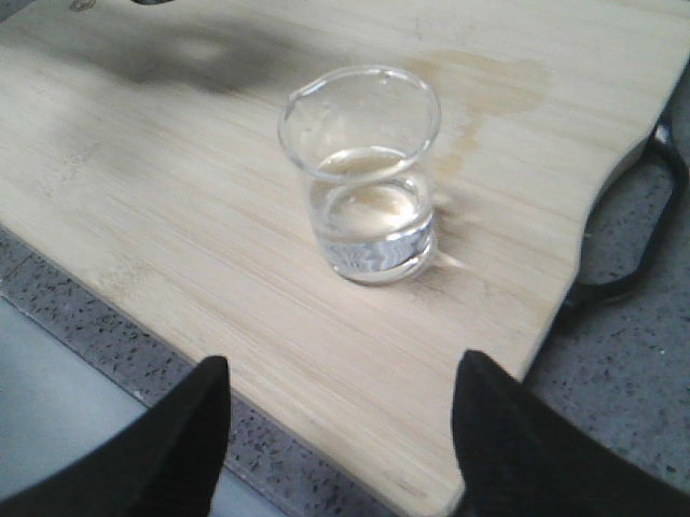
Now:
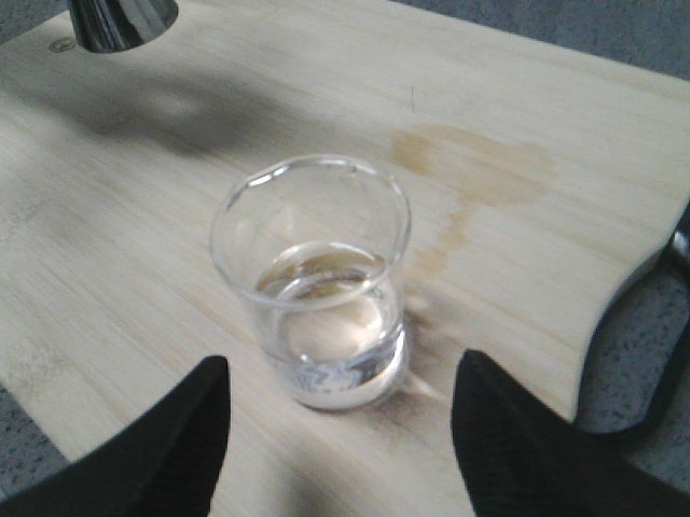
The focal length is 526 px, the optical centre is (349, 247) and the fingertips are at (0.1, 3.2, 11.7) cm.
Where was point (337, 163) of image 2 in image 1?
[372, 72]
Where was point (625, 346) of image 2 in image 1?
[618, 222]
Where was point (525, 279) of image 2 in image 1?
[530, 172]
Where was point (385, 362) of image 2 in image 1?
[418, 241]
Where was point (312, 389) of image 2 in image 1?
[361, 265]
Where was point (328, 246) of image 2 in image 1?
[367, 148]
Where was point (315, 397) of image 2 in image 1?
[363, 274]
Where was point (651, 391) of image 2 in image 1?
[640, 254]
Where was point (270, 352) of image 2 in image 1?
[324, 234]
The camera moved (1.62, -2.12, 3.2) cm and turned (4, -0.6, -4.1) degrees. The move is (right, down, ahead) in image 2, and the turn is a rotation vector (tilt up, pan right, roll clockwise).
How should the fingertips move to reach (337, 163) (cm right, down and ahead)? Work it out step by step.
In image 1: (372, 72)
Lens distortion: small
With the camera's turn undone = (372, 72) rotated by (-4, 0.6, 4.1) degrees = (388, 114)
Parallax in x = 388 - 337 = 51 px
Pixels from centre = 388 - 349 = 39 px
Depth = (focal length · move right - pixels from centre · move ahead) / parallax = (526 · 1.62 - 39 · 3.2) / 51 = (852.12 - 124.8) / 51 = 727.32 / 51 = 14.3 cm
Right of the camera = (x - centre x) · depth / focal length = (337 - 349) · 14.3 / 526 = -0.3 cm
Down from the camera = (y - centre y) · depth / focal length = (163 - 247) · 14.3 / 526 = -2.3 cm
From the fingertips = (right, down, depth) - fingertips = (-0.3, -2.3, 14.3) - (0.1, 3.2, 11.7) = (-0.4, -5.5, 2.6) cm
Would closing now pinch that exact spot? no
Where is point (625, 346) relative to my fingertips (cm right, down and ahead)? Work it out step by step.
In image 1: (618, 222)
Lens distortion: small
With the camera's turn undone = (618, 222) rotated by (-4, 0.6, 4.1) degrees = (625, 278)
Parallax in y = 278 - 346 = -68 px
Pixels from centre = 278 - 247 = 31 px
Depth = (focal length · move down - pixels from centre · move ahead) / parallax = (526 · (-2.12) - 31 · 3.2) / (-68) = (-1115.12 - 99.2) / (-68) = -1214.32 / (-68) = 17.9 cm
Right of the camera = (x - centre x) · depth / focal length = (625 - 349) · 17.9 / 526 = 9.4 cm
Down from the camera = (y - centre y) · depth / focal length = (346 - 247) · 17.9 / 526 = 3.4 cm
From the fingertips = (right, down, depth) - fingertips = (9.4, 3.4, 17.9) - (0.1, 3.2, 11.7) = (9.3, 0.2, 6.2) cm
Would closing now pinch that exact spot? no
